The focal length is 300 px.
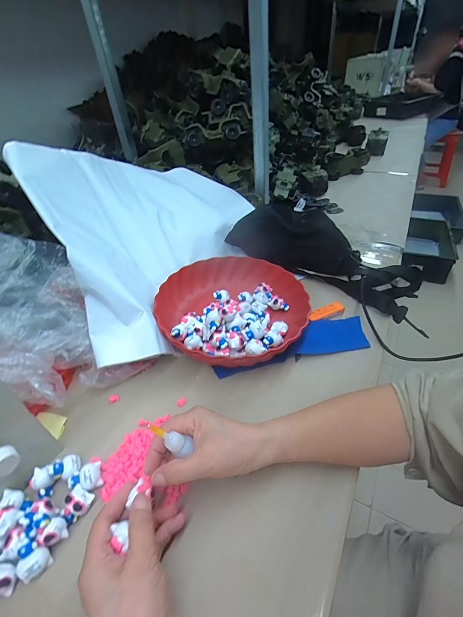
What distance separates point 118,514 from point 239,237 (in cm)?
52.5

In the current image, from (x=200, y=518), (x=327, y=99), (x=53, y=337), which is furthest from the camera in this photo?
(x=327, y=99)

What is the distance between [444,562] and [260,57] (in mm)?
825

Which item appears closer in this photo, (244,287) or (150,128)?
(244,287)

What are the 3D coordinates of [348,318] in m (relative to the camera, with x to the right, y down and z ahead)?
(0.200, 0.018, 0.504)

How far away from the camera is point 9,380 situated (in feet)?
1.131

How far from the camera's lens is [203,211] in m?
0.679

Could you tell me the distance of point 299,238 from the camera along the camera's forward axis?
57.9 centimetres

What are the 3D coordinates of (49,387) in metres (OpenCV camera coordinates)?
(-0.226, 0.098, 0.368)

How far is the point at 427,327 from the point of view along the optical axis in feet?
5.856

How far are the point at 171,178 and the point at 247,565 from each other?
741 mm

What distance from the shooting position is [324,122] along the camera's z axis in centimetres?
124.2

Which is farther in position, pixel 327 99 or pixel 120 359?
pixel 327 99

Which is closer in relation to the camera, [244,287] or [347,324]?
[347,324]

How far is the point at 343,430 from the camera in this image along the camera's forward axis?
313mm

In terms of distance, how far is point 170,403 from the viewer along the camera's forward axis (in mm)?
410

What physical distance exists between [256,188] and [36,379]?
70.0cm

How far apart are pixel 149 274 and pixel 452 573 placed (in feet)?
1.681

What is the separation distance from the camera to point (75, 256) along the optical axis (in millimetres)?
418

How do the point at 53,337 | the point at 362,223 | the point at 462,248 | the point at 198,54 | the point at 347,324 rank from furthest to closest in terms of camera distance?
the point at 462,248, the point at 198,54, the point at 362,223, the point at 347,324, the point at 53,337

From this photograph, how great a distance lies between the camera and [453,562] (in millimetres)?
225

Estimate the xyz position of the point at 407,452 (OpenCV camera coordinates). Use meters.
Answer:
(0.186, 0.152, 0.313)

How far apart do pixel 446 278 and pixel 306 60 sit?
1.446 meters
